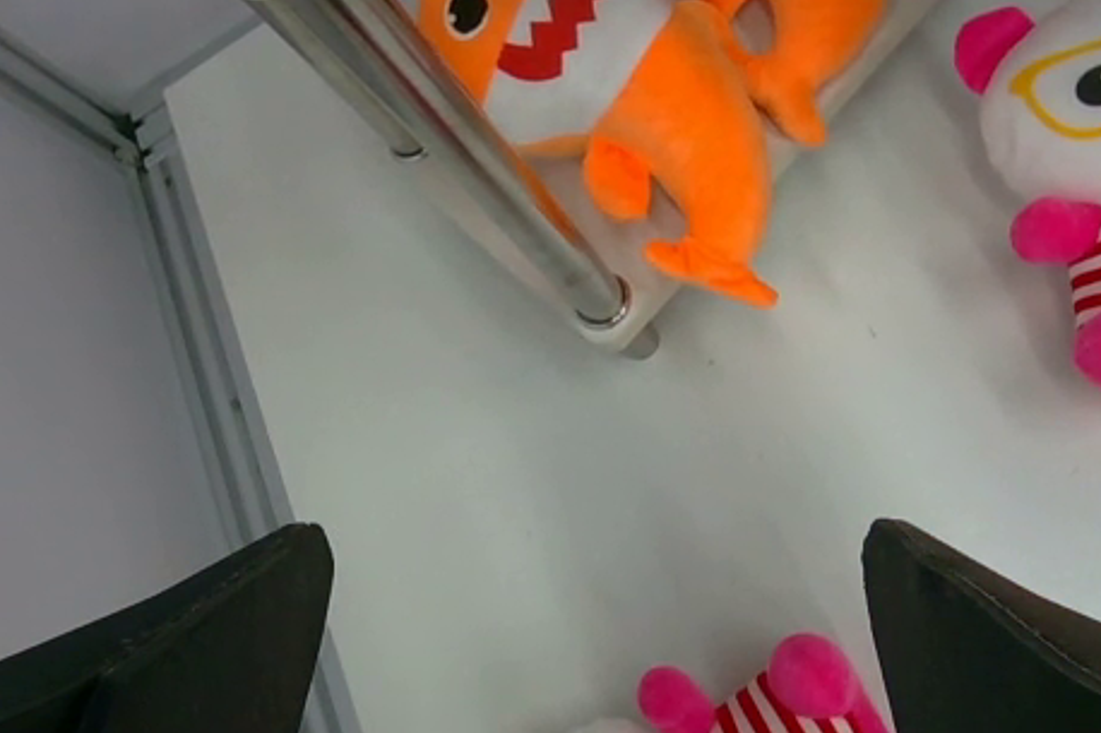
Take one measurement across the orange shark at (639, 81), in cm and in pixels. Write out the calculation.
Actual span ≈ 9.4 cm
Edges: (578, 152), (706, 5)
Span in pixels = √((706 − 578)² + (152 − 5)²) = 195 px
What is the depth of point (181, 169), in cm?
69.7
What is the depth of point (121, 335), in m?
0.630
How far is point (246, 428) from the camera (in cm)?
62.2
